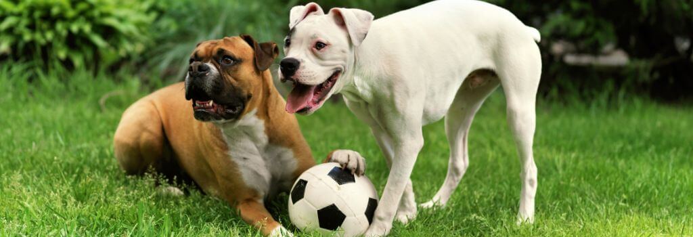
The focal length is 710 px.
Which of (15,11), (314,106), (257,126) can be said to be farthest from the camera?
(15,11)

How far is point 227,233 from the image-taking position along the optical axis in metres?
3.51

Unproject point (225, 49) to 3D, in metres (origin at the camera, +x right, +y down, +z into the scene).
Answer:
(-0.61, -0.35, 3.60)

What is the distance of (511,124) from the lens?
152 inches

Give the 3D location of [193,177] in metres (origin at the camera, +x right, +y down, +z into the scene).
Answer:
(-0.95, 0.37, 4.43)

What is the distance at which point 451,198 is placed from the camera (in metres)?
4.41

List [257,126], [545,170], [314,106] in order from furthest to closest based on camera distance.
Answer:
[545,170], [257,126], [314,106]

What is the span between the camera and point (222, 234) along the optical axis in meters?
3.45

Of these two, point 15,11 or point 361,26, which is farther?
point 15,11

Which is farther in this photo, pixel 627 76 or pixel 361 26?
pixel 627 76

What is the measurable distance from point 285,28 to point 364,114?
16.0 ft

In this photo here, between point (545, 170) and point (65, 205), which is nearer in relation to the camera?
point (65, 205)

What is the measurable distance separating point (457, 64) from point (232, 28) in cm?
497

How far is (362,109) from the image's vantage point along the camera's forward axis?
11.8ft

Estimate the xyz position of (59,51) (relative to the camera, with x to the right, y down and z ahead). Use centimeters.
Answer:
(-304, -71, 752)

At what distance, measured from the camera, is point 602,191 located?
448 centimetres

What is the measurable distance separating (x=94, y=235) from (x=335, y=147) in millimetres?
2551

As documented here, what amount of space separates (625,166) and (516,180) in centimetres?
83

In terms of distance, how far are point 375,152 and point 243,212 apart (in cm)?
193

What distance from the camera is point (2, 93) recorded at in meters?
6.90

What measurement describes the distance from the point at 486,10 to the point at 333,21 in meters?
1.00

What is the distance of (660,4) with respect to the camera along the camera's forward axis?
7230 millimetres

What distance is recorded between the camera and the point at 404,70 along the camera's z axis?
340 cm
